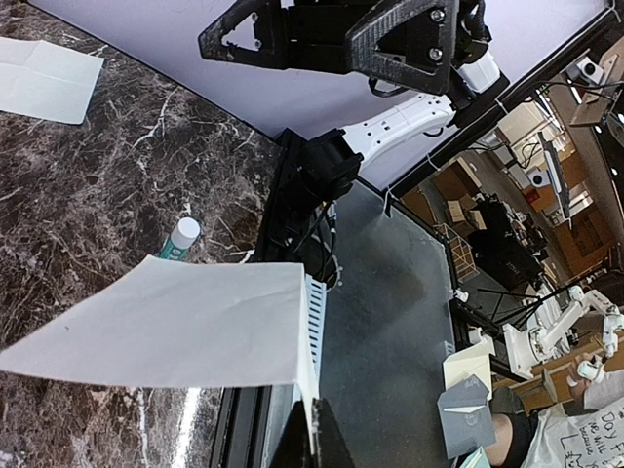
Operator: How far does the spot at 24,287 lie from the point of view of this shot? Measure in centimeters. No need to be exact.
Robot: 25 centimetres
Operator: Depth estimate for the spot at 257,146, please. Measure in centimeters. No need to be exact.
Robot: 60 centimetres
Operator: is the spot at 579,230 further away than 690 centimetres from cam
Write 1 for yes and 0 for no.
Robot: 0
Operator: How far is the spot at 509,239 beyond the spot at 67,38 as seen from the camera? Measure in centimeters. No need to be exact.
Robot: 254 centimetres
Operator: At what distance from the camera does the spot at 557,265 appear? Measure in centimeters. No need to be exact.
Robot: 388 centimetres
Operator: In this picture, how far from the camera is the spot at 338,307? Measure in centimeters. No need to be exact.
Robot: 51 centimetres
